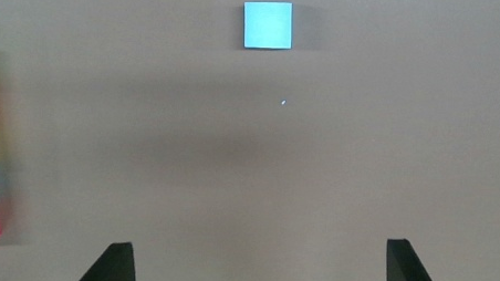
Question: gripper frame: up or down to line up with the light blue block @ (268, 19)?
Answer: Up.

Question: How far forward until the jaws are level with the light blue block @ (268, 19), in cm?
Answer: 40.5 cm.

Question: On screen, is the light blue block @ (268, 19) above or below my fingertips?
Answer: Above.

